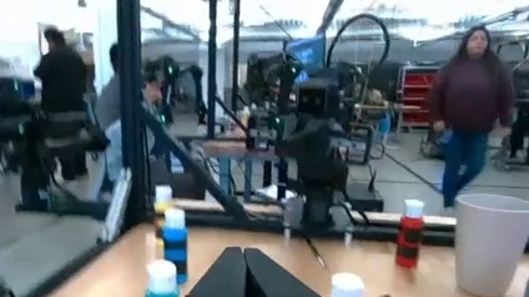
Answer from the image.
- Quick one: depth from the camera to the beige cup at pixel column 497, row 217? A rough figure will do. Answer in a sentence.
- The distance between the lens and the beige cup at pixel column 497, row 217 is 49 cm.
